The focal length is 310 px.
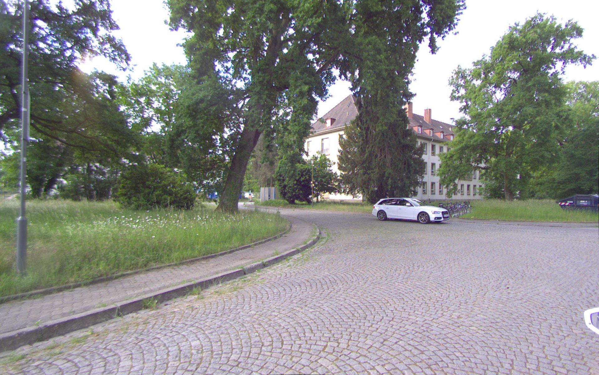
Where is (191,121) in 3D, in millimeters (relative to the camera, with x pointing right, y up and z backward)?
(-4991, 2959, -13897)

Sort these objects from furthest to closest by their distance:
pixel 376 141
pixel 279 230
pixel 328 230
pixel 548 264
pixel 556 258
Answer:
1. pixel 376 141
2. pixel 328 230
3. pixel 279 230
4. pixel 556 258
5. pixel 548 264

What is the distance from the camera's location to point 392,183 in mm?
31360

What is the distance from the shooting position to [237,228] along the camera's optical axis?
9794 mm

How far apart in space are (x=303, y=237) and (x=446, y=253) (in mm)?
4401

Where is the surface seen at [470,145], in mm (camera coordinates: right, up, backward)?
(21855, 5481, -39806)

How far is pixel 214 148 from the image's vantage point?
2103 centimetres

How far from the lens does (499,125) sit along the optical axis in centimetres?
4243

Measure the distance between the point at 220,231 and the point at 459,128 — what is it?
40.5 meters

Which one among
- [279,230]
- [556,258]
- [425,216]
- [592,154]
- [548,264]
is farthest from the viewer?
[592,154]

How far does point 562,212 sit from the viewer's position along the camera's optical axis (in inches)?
804

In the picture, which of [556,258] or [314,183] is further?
[314,183]

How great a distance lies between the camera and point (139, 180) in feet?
75.0

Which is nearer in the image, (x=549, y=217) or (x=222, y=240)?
(x=222, y=240)

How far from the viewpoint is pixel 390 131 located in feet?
107

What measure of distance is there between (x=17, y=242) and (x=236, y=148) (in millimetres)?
13711

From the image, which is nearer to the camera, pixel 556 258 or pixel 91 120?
pixel 556 258

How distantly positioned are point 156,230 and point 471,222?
15.6 metres

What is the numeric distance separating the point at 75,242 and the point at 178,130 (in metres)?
11.4

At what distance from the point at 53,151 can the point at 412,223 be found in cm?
4416

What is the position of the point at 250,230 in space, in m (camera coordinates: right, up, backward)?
(-1.67, -1.27, -9.91)

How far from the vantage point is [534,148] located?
35.1 meters

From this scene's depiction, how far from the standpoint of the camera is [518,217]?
2003cm
